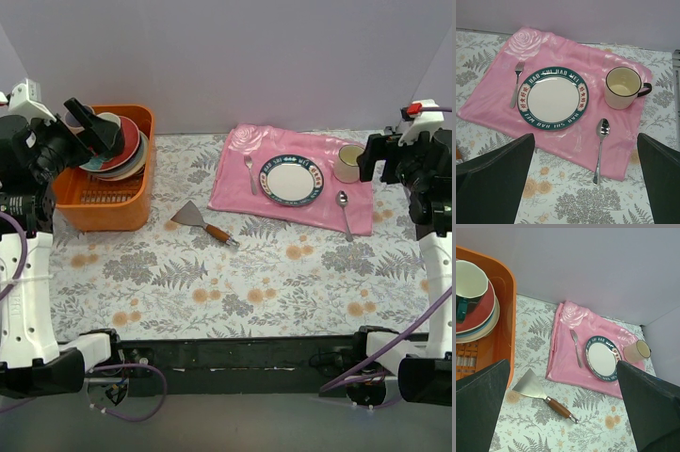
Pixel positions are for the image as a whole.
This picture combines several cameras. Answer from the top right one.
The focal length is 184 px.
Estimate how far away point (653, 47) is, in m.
0.619
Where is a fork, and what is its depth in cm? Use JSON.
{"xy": [514, 96], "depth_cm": 53.2}
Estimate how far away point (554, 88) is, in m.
0.538
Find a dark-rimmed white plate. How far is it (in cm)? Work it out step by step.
Pixel: (553, 98)
Edges: (516, 99), (588, 99)
Size in the image = 588 − 516 = 72 px
Real size ≈ 20.0 cm
Depth = focal length × real size / size in the image = 184 × 20.0 / 72 = 51.1 cm
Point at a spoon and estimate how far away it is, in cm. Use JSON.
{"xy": [600, 137], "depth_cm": 48.3}
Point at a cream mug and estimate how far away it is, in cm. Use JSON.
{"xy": [622, 88], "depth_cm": 52.3}
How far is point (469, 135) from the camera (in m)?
0.491
